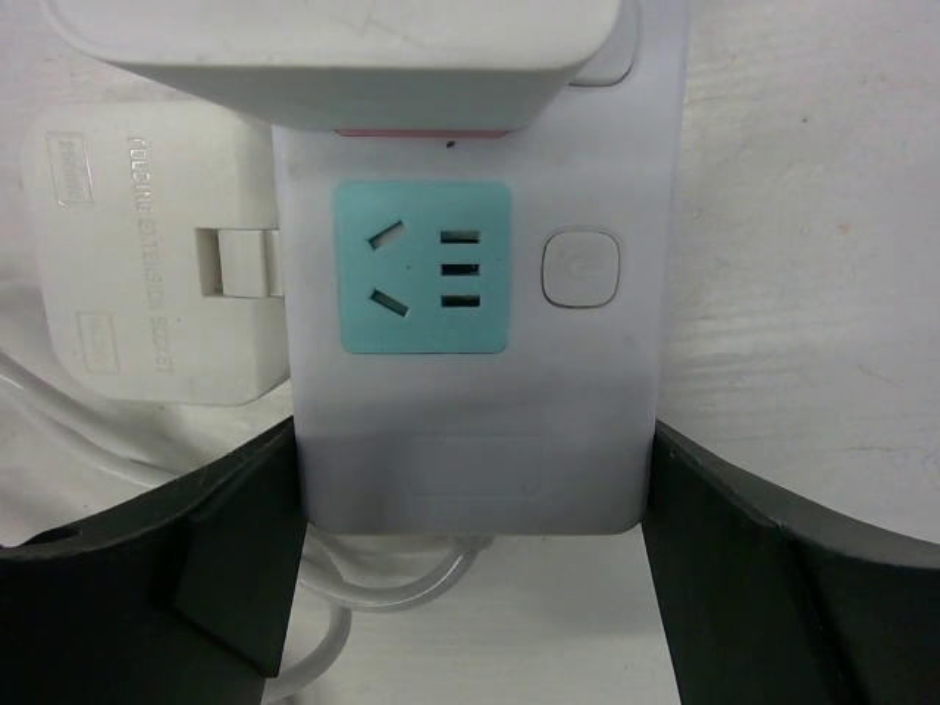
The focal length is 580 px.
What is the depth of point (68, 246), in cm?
12.4
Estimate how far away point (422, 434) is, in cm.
12.2
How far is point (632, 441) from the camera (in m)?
0.123
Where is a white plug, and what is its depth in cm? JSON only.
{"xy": [152, 201], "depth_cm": 12.0}
